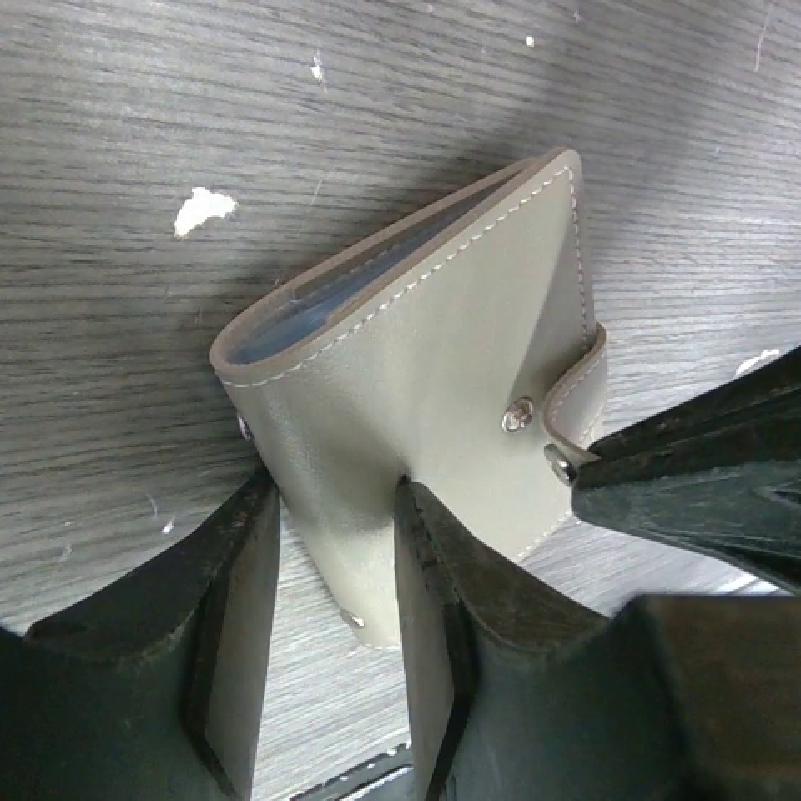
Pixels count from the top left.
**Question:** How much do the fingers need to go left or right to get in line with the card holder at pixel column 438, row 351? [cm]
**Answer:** Roughly 2.0 cm to the right for the card holder at pixel column 438, row 351.

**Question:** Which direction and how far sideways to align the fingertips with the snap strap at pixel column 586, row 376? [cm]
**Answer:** About 5.7 cm to the right, I think.

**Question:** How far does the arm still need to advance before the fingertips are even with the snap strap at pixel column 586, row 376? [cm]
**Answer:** Around 2.6 cm to go.

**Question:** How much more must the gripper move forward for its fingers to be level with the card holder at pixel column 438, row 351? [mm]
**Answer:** Approx. 10 mm.

